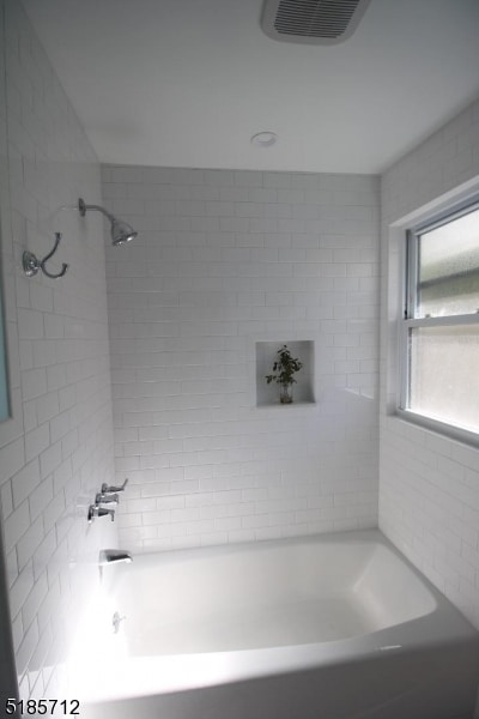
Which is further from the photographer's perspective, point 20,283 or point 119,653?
point 119,653

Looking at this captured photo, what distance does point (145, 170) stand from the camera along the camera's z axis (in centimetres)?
206

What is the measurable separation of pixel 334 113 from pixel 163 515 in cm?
238

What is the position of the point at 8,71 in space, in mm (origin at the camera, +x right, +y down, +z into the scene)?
(-651, -813, 990)

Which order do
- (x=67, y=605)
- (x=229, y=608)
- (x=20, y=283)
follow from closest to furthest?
(x=20, y=283), (x=67, y=605), (x=229, y=608)

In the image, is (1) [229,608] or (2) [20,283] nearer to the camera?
(2) [20,283]

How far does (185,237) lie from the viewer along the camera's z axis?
213 cm

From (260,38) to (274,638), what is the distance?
110 inches

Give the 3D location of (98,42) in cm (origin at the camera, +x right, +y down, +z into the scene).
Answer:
(-48, -108, 119)

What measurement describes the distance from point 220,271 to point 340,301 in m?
0.80

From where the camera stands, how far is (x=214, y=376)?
2209 millimetres

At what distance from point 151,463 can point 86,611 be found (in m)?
0.82

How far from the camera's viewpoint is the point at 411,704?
1456 mm

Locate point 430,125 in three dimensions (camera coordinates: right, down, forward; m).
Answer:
(0.92, -1.13, 1.69)

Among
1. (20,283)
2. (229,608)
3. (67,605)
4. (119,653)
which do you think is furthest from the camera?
(229,608)

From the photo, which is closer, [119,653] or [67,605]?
[67,605]

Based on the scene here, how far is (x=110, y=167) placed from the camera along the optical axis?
2023 millimetres

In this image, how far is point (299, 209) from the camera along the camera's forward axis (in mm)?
2217

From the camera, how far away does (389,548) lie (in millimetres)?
2197

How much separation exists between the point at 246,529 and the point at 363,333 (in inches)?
59.0

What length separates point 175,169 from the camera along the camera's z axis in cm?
209

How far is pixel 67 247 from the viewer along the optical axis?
1424 mm

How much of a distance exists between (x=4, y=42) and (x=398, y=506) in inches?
107
